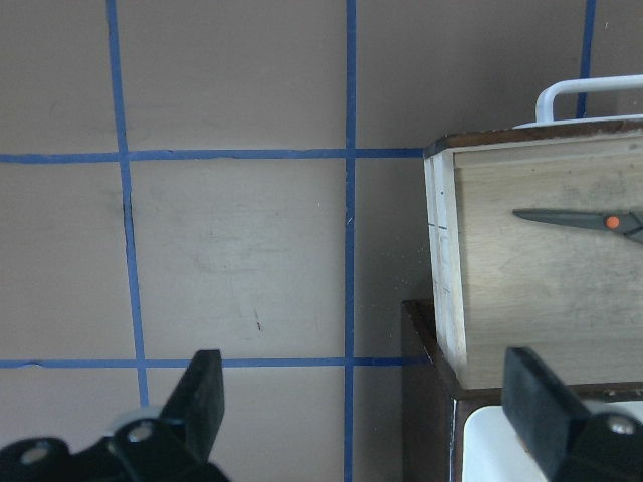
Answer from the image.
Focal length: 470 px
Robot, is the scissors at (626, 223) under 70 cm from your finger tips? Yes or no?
Yes
